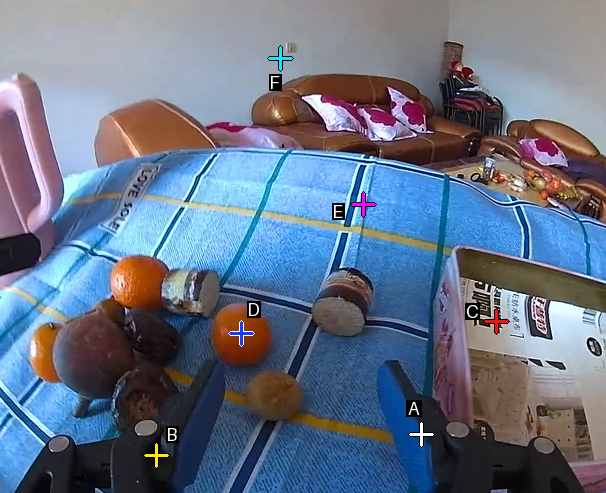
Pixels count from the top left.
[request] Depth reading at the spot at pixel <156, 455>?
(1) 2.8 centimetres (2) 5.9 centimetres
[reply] 2
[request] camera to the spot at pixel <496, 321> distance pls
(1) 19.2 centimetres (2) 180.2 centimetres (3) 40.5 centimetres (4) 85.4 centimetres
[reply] 1
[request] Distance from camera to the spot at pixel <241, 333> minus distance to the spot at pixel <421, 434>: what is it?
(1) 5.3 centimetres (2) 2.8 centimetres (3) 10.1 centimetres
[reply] 3
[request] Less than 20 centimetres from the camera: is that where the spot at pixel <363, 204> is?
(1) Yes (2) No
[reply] 2
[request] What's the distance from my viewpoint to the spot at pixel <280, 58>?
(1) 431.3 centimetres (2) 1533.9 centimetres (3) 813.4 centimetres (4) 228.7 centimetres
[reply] 4
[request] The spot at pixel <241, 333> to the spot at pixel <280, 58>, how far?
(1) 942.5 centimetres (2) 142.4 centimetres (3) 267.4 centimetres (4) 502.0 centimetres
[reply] 3
